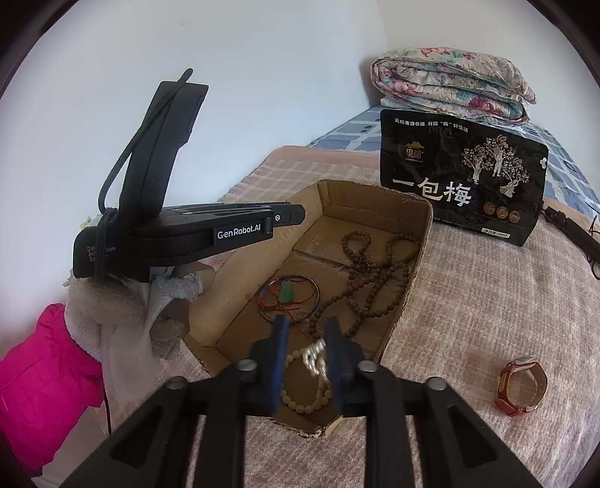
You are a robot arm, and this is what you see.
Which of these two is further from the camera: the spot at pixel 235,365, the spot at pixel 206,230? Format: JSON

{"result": "spot at pixel 206,230"}

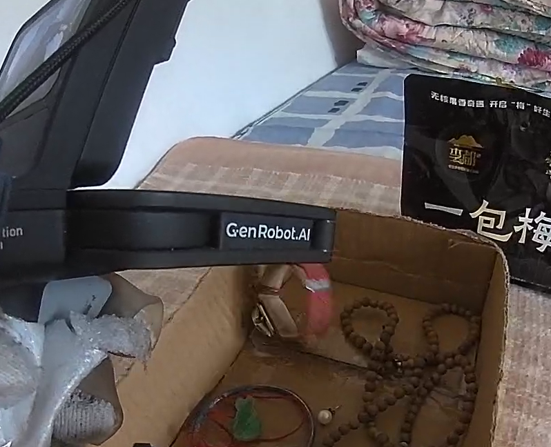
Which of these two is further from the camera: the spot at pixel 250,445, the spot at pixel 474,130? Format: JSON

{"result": "spot at pixel 474,130"}

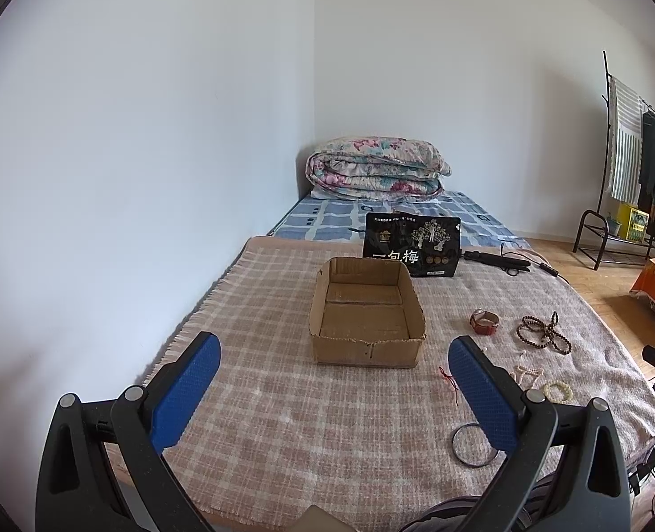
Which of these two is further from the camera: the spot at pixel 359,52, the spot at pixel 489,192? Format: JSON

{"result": "spot at pixel 489,192"}

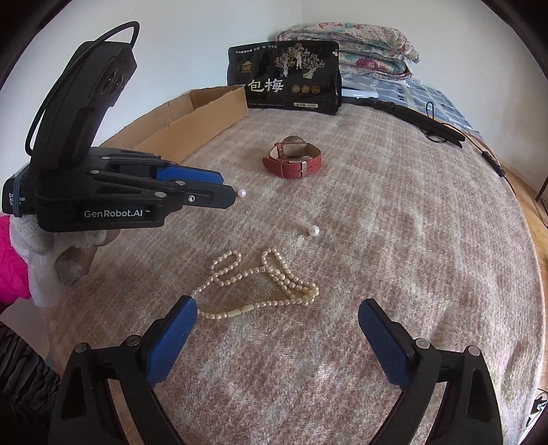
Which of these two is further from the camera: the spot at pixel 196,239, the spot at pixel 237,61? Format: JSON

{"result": "spot at pixel 237,61"}

